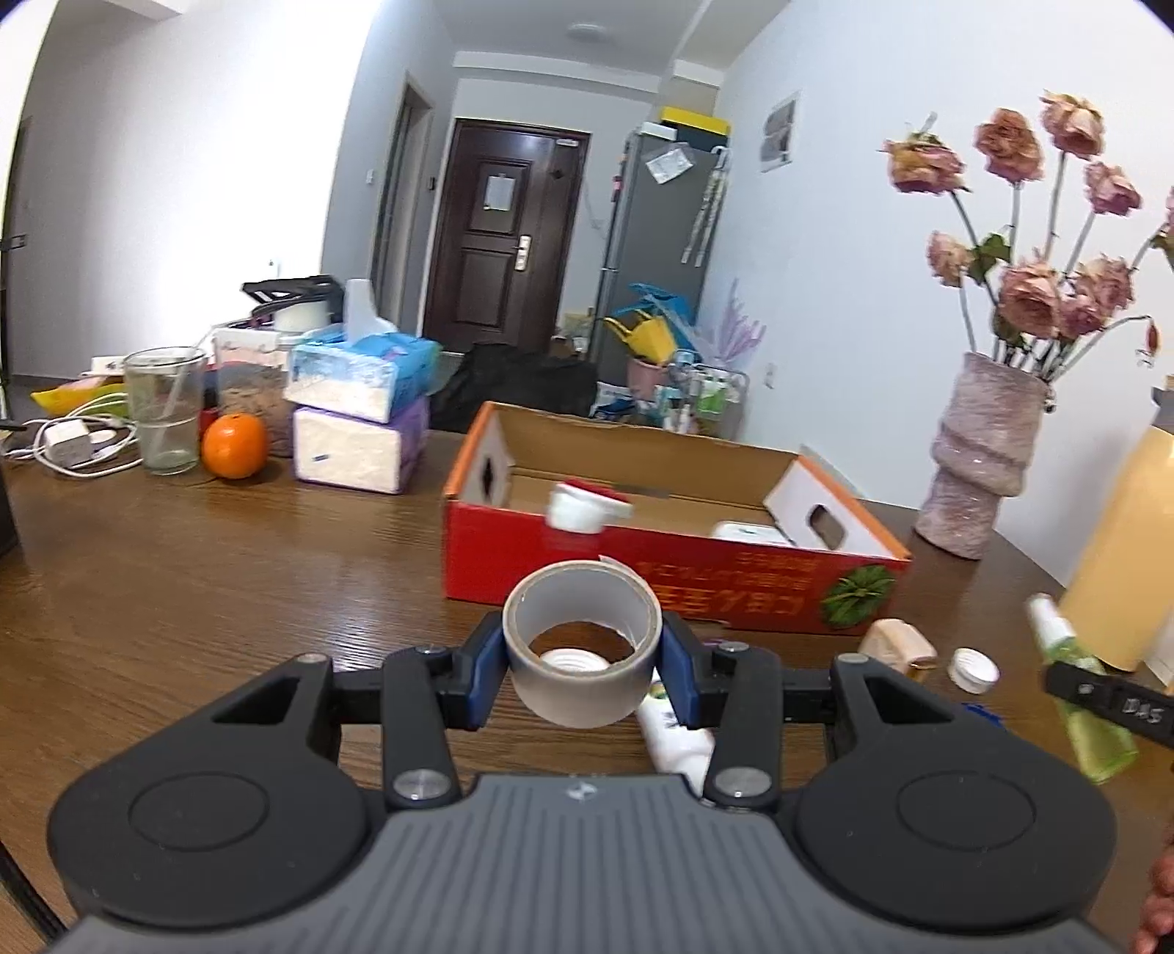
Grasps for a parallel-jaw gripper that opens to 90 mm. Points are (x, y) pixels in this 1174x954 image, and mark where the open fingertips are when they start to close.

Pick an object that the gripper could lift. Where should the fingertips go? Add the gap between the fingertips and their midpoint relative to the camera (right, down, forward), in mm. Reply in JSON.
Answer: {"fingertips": [[940, 657], [999, 696]], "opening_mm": 63, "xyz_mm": [298, 145, 330]}

